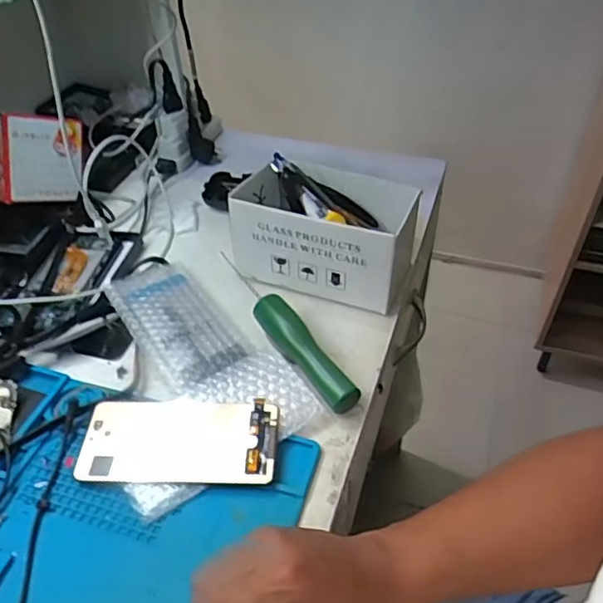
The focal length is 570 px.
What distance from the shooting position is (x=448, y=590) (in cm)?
38.5

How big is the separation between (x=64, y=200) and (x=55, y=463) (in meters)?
0.331

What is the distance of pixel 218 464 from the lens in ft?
1.464

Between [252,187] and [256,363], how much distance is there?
205 mm

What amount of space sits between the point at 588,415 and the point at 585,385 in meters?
0.077

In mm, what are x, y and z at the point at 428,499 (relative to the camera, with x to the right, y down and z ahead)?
(270, 423, 1213)

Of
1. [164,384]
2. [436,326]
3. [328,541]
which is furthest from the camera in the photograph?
[436,326]

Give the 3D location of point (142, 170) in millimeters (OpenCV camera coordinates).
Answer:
(-226, -186, 807)

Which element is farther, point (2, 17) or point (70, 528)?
point (2, 17)

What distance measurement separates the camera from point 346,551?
14.45 inches

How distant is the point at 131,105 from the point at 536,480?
31.02 inches

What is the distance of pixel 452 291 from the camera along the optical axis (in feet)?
5.390

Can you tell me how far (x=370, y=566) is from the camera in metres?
0.367

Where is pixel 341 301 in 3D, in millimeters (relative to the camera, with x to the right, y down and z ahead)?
(42, 0, 587)

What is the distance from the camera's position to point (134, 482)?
44.5 cm

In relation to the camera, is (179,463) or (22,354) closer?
(179,463)

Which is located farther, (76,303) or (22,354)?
(76,303)

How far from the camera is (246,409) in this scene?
48.0cm

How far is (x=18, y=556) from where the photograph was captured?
0.411 metres

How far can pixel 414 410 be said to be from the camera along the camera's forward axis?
1117mm

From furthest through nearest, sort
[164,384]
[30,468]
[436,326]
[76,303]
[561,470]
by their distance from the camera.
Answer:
[436,326]
[76,303]
[164,384]
[30,468]
[561,470]

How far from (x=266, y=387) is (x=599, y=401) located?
1216 millimetres

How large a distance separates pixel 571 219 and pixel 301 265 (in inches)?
39.62
